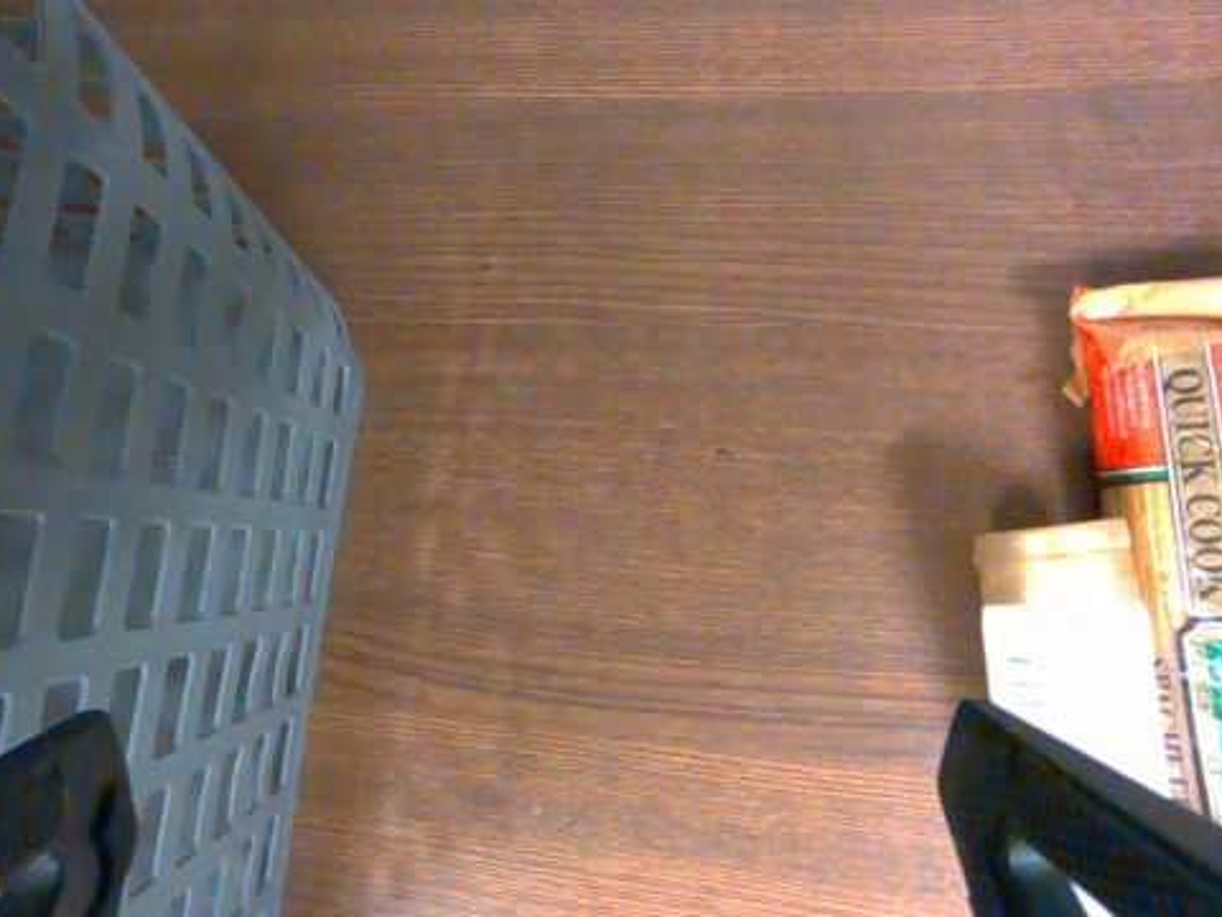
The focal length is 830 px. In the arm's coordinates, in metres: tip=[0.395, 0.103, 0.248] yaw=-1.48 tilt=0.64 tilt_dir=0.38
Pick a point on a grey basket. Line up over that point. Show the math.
Grey basket: at (47, 536)
Where the gripper would land: (667, 638)
Offset right in the picture ≈ -0.115 m
Offset up in the picture ≈ 0.030 m
Picture right, in the arm's axes = (cos(yaw), sin(yaw)) = (cos(-1.48), sin(-1.48)) = (0.091, -0.996)
Picture up, in the arm's axes = (-sin(yaw), cos(yaw)) = (0.996, 0.091)
Move = offset right * picture right + offset up * picture up = -0.115 * (0.091, -0.996) + 0.030 * (0.996, 0.091) = (0.019, 0.117) m
Target = tip + move = (0.395, 0.103) + (0.019, 0.117) = (0.414, 0.220) m
Length of the move = sqrt(0.019^2 + 0.117^2) = 0.119 m
Lined up to begin with (within 0.02 m)? 0.119 >= 0.02, so no
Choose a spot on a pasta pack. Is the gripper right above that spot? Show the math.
Pasta pack: at (1213, 357)
Where the gripper would land: (667, 638)
Offset right in the picture ≈ 0.195 m
Offset up in the picture ≈ 0.101 m
Picture right, in the arm's axes = (cos(yaw), sin(yaw)) = (cos(-1.48), sin(-1.48)) = (0.091, -0.996)
Picture up, in the arm's axes = (-sin(yaw), cos(yaw)) = (0.996, 0.091)
Move = offset right * picture right + offset up * picture up = 0.195 * (0.091, -0.996) + 0.101 * (0.996, 0.091) = (0.118, -0.185) m
Target = tip + move = (0.395, 0.103) + (0.118, -0.185) = (0.513, -0.082) m
Length of the move = sqrt(0.118^2 + (-0.185)^2) = 0.219 m
Lined up (within 0.02 m)? 0.219 >= 0.02, so no
